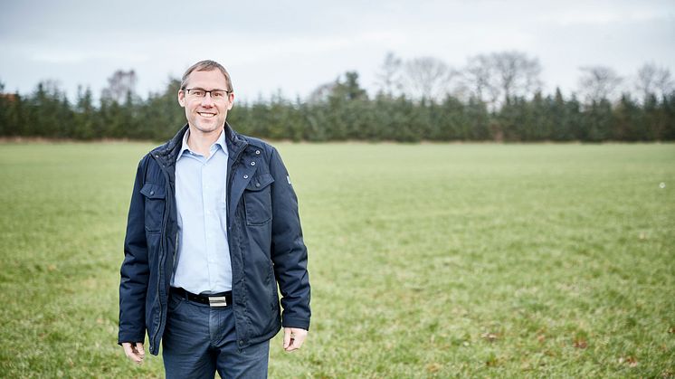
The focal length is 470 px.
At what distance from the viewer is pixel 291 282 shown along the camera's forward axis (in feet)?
7.30

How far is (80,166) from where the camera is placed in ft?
74.6

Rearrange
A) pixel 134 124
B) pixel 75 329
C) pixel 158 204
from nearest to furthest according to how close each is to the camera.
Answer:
pixel 158 204 < pixel 75 329 < pixel 134 124

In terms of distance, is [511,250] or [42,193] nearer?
[511,250]

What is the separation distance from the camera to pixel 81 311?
4922 millimetres

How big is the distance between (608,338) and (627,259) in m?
3.36

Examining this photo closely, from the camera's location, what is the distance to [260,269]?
2119 mm

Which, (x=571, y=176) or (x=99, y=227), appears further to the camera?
(x=571, y=176)

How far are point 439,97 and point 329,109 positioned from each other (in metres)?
16.3

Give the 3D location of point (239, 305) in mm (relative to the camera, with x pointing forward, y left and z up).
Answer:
(2061, 432, -510)

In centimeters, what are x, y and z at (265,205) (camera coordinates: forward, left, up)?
(213, 33, -7)

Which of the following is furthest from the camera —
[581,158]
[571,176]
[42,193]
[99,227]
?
[581,158]

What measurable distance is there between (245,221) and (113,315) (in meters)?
3.56

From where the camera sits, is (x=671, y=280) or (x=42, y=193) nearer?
(x=671, y=280)

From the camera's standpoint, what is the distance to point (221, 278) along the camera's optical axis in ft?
6.80

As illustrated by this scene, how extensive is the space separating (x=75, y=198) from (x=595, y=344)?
1301 centimetres

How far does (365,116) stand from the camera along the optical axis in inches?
2120

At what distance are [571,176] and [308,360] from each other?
17.6m

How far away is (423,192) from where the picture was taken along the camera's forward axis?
573 inches

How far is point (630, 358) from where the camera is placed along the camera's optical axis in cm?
393

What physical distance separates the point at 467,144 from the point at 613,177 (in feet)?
120

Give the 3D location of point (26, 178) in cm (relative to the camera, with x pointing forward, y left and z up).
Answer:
(1720, 1142, 40)

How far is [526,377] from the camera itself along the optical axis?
11.9 feet
